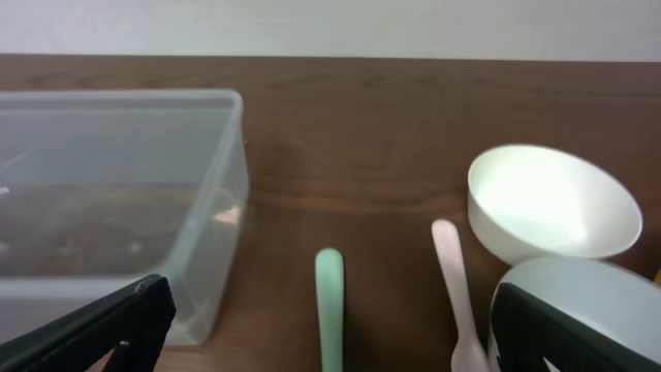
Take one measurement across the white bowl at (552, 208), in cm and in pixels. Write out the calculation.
Actual span ≈ 12.1 cm
Edges: (469, 207), (631, 195)
Apparent span = √((631 − 469)² + (207 − 195)²) = 162 px
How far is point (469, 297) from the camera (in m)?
0.247
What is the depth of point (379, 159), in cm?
36.7
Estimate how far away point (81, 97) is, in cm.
27.4
